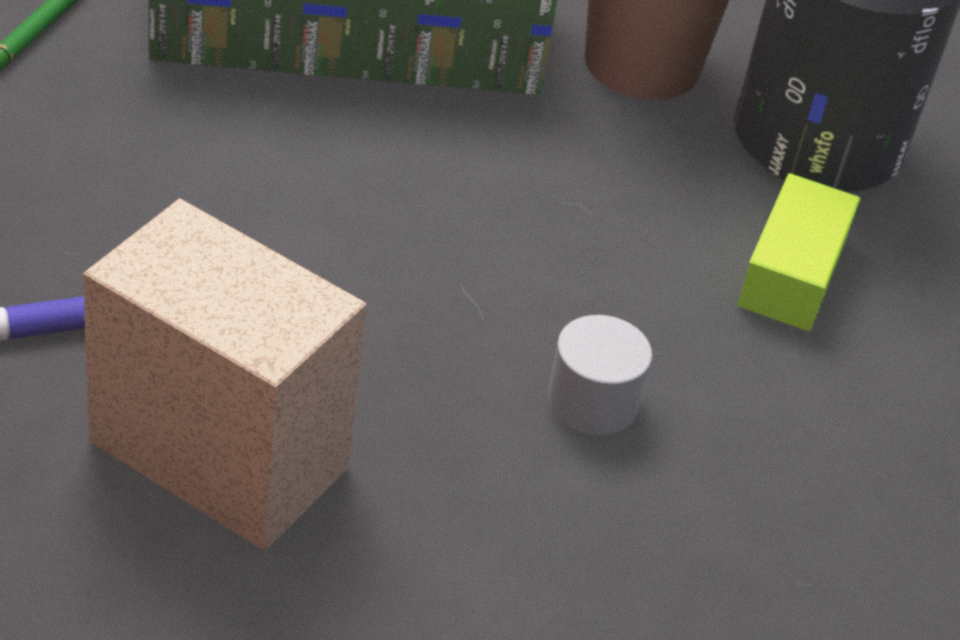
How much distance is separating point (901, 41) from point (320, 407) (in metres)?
0.305

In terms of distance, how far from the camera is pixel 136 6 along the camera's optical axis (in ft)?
2.945

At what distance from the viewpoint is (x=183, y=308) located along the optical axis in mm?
639

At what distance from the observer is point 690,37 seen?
2.846ft

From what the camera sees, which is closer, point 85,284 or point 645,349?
point 85,284

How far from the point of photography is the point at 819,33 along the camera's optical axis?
0.801 meters

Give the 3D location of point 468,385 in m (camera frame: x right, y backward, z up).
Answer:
(-0.005, -0.750, -0.026)

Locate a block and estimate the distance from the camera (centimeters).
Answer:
(798, 252), 78.9 centimeters

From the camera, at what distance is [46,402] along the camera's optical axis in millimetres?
718

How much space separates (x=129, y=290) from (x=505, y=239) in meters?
0.215

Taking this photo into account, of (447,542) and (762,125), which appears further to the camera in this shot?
(762,125)

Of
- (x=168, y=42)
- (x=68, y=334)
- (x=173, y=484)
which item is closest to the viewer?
(x=173, y=484)

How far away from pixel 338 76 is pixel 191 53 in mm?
67

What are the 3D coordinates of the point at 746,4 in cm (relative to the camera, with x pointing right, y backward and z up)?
(13.4, -95.9, 15.8)

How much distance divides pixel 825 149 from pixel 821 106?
23 millimetres

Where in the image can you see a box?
(221, 370)

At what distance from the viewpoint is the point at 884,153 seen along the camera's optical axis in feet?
2.768

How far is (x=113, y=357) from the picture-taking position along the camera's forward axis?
66.5 cm

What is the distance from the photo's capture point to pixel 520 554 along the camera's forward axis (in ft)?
2.275
